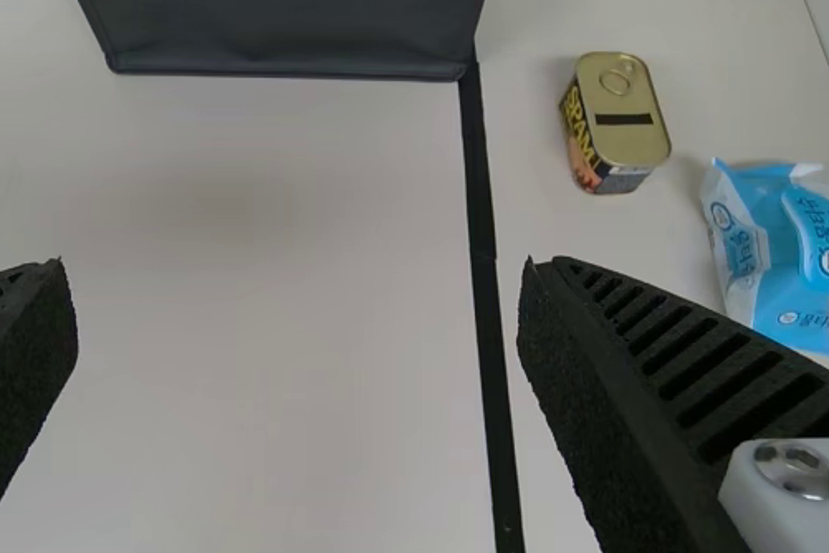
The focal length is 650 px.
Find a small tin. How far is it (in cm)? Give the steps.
Location: (609, 108)
Edge pixels: (595, 54), (629, 190)
Size in pixels = √((629 - 595)² + (190 - 54)²) = 140 px
Physical size ≈ 10.8 cm
Distance from the camera = focal length · physical size / size in pixels = 650 · 10.8 / 140 = 50.1 cm
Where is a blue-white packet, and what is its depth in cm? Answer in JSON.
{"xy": [785, 244], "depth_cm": 41.5}
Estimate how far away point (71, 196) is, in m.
0.491
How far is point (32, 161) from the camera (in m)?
0.504
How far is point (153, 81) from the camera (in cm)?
53.8
